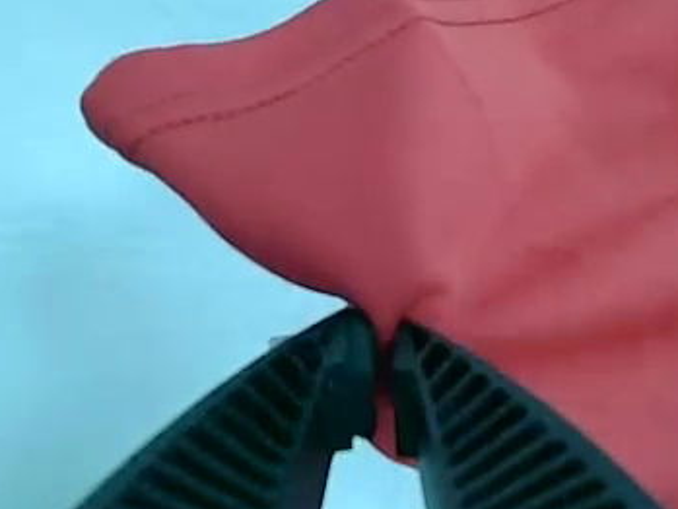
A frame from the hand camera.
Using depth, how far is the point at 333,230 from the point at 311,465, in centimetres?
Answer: Around 4.8 cm.
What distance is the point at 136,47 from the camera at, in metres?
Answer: The camera is 0.253 m from the point at 136,47.
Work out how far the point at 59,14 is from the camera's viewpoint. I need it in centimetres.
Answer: Around 25.6 cm.
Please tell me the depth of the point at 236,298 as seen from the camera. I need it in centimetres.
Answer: Looks like 26.0 cm.
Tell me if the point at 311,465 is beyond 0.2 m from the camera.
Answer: No.
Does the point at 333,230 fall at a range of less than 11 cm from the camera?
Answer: No.
